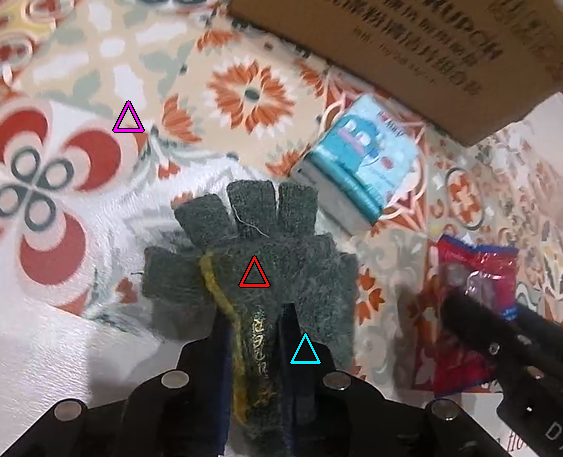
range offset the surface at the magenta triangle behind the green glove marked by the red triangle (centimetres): 6.2
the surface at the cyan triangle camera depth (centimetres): 9.5
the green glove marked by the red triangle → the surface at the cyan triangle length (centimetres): 2.9
